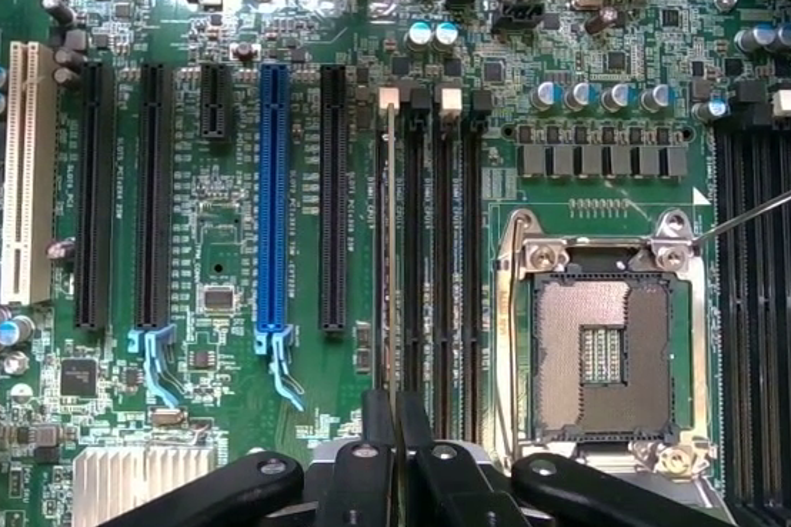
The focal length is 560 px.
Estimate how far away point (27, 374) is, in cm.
19.2
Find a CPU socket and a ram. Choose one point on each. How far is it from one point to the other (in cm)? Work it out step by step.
CPU socket: at (603, 343), depth ~ 19.8 cm
Ram: at (389, 264), depth ~ 19.2 cm
Gap across the image ~ 8.2 cm
Depth gap = 19.8 - 19.2 = 0.6 cm
Straight-line distance = sqrt(gap across the image**2 + depth gap**2) = sqrt(8.2**2 + 0.6**2) = 8.2 cm
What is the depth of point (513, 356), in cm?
19.7
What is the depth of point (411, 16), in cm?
20.4
